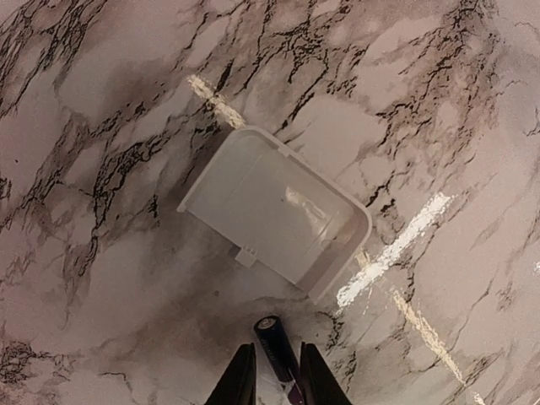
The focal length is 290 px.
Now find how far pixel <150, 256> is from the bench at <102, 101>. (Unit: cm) About 6.3 cm.
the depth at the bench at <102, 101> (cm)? About 9.0 cm.
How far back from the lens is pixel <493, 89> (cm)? About 9.4 cm.
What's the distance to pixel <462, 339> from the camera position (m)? About 0.109 m.
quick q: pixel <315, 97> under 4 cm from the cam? No.
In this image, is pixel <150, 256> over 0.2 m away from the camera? No.
